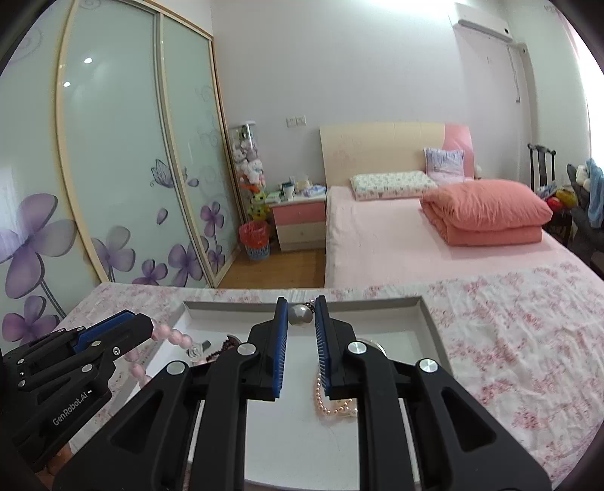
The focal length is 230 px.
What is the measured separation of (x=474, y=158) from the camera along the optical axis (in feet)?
5.76

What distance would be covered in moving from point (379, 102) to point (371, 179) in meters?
0.75

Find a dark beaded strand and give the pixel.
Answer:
[223, 349]

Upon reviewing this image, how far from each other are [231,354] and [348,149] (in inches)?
80.68

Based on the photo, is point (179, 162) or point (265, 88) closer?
point (179, 162)

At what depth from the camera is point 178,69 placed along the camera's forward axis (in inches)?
46.07

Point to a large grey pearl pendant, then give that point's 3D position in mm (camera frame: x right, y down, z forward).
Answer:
[301,314], at (0, 36, 119)

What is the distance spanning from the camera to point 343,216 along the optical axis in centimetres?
143.0

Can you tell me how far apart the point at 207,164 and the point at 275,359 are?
76.03 inches

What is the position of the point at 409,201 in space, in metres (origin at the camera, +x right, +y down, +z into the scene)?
(0.748, -0.303, 1.487)

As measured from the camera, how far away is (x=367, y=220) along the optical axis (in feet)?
4.36

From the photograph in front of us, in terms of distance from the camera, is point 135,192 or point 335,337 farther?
point 135,192

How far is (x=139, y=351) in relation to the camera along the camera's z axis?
0.837ft

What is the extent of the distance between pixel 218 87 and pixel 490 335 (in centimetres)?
247.3

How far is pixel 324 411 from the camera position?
0.573 feet

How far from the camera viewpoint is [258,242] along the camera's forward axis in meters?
1.93

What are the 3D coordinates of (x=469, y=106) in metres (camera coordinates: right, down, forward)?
(1.639, -1.358, 1.531)

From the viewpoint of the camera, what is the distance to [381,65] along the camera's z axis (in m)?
1.53

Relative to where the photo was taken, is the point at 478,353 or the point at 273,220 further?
the point at 273,220
